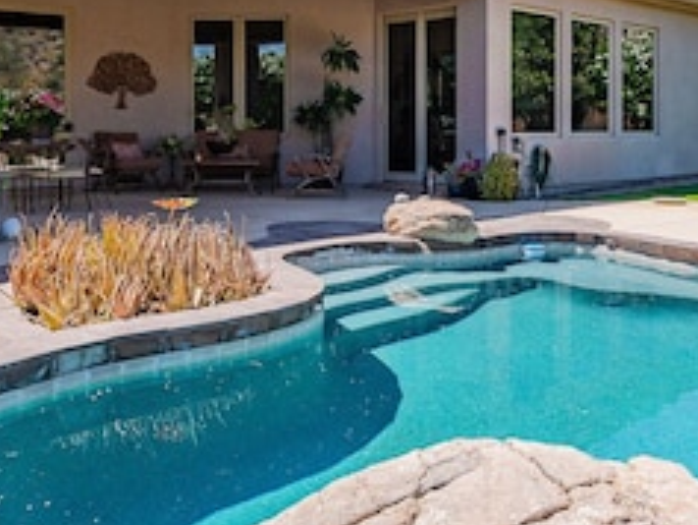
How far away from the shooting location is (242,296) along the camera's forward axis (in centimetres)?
571

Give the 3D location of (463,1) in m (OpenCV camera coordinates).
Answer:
(1.58, -3.56, 11.34)

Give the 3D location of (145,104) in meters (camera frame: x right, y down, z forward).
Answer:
(-2.83, -2.26, 12.33)

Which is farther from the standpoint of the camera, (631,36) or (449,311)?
(631,36)

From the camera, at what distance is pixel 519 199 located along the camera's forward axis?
1132 cm

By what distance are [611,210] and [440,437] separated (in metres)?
6.61

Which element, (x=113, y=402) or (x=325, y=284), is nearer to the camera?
(x=113, y=402)

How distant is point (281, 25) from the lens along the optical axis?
12.5 m

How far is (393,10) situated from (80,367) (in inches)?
363

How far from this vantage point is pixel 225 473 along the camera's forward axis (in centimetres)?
395

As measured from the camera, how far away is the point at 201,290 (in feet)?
18.2

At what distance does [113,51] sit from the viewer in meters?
12.0

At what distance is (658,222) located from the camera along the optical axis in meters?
9.14

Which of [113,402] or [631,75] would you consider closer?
[113,402]

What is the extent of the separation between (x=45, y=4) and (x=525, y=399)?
30.5 ft

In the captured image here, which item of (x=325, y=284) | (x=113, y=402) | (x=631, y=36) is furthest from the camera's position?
(x=631, y=36)

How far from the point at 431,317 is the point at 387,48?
289 inches

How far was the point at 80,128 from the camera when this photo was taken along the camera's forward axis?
12.1m

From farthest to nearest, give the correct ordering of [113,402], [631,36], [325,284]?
1. [631,36]
2. [325,284]
3. [113,402]

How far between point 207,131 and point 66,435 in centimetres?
841

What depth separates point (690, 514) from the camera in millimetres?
2047

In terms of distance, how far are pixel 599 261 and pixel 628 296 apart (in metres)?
1.13

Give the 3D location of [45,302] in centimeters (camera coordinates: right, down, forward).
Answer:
(-172, 20, 521)
